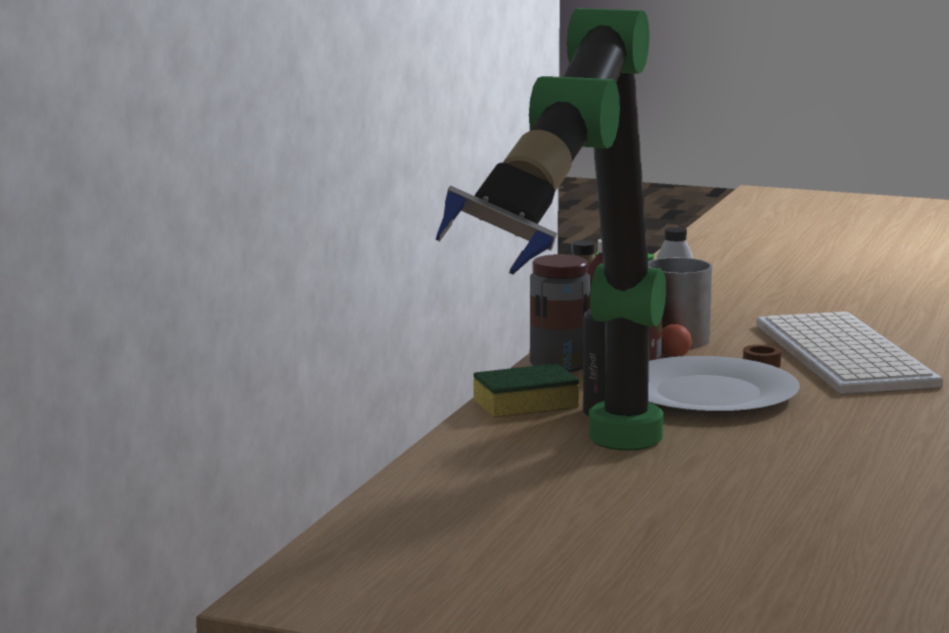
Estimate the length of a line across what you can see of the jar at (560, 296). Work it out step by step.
Physical size ≈ 13.5 cm
Edges: (560, 254), (560, 364)
Size in the image = 364 - 254 = 110 px
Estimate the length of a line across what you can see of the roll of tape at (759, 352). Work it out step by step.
Physical size ≈ 4.7 cm
Edges: (744, 349), (780, 358)
Size in the image = √((780 - 744)² + (358 - 349)²) = 37 px
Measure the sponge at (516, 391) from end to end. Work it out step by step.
Physical size ≈ 12.2 cm
Edges: (473, 396), (577, 384)
Size in the image = √((577 - 473)² + (396 - 384)²) = 105 px
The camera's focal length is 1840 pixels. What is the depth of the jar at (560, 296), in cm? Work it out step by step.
Depth = focal length × physical size / size in the image = 1840 × 13.5 / 110 = 225.8 cm
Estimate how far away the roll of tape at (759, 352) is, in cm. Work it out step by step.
Depth = focal length × physical size / size in the image = 1840 × 4.7 / 37 = 233.7 cm
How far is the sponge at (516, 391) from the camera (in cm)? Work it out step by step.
Depth = focal length × physical size / size in the image = 1840 × 12.2 / 105 = 213.8 cm
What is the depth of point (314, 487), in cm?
262.7
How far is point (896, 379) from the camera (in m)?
2.187
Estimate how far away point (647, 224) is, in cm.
630.7
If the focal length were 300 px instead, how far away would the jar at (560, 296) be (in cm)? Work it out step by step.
Depth = focal length × physical size / size in the image = 300 × 13.5 / 110 = 36.8 cm
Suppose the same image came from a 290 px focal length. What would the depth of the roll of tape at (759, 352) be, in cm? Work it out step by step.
Depth = focal length × physical size / size in the image = 290 × 4.7 / 37 = 36.8 cm
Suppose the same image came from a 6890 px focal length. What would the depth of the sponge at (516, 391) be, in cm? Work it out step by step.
Depth = focal length × physical size / size in the image = 6890 × 12.2 / 105 = 800.6 cm
